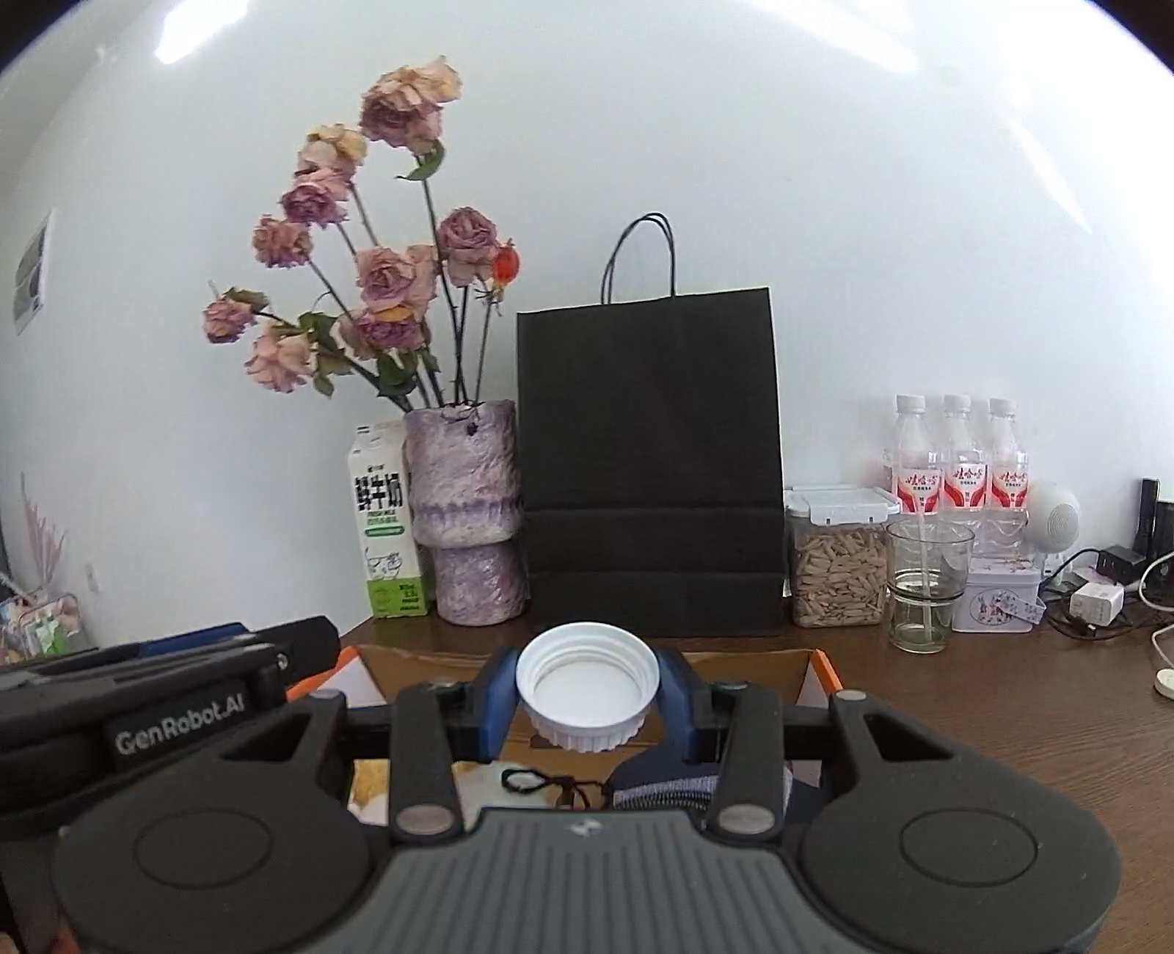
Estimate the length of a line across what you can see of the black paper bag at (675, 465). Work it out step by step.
Physical span: about 24.7 cm
Opposite edges: (522, 473), (780, 460)
Span in pixels = sqrt((780 - 522)^2 + (473 - 460)^2) = 258 px
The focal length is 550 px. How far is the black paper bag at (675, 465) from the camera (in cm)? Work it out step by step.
Depth = focal length * physical span / span in pixels = 550 * 24.7 / 258 = 52.7 cm
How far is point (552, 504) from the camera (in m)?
0.54
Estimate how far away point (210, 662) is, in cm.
8.9
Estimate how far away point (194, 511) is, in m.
0.83
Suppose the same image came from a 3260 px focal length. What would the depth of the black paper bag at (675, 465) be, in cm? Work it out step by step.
Depth = focal length * physical span / span in pixels = 3260 * 24.7 / 258 = 312.1 cm
